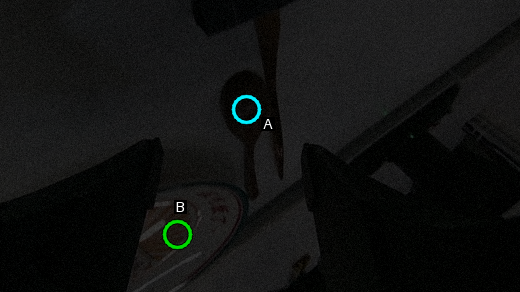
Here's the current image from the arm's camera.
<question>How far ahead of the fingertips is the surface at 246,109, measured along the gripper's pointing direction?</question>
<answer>About 0.047 m</answer>
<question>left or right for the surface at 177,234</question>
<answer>Left</answer>
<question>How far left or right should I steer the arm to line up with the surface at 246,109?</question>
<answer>Right 0.007 m</answer>
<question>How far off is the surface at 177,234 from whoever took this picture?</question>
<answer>About 0.279 m</answer>
